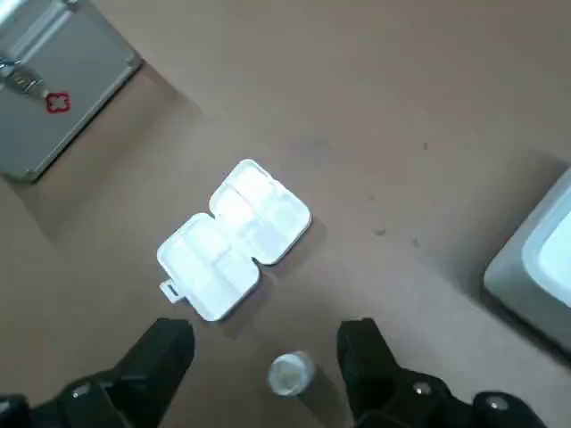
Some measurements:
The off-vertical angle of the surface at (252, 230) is 85°.
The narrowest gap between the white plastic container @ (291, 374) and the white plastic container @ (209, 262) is 0.073 m.
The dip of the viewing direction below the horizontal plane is 66°.
